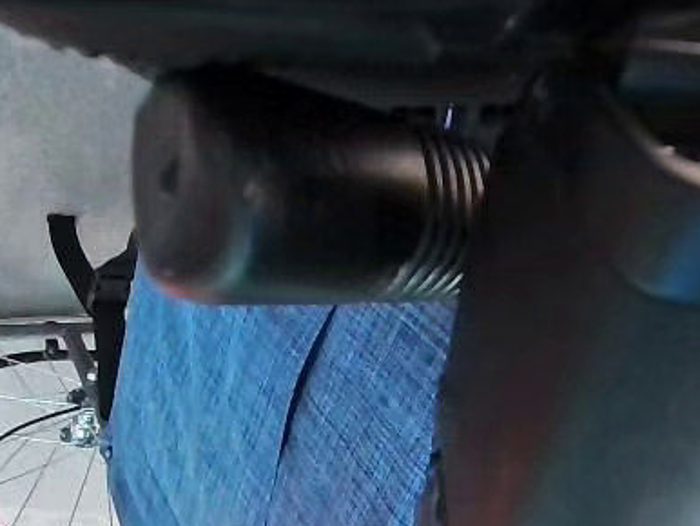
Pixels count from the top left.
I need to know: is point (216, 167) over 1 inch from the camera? Yes.
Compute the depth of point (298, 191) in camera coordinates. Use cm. Approximately 6.6 centimetres.
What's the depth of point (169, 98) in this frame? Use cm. That's 6.8 centimetres.
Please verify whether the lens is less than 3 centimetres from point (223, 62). No.
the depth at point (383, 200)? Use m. About 0.069 metres.
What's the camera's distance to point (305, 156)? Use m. 0.066 metres.
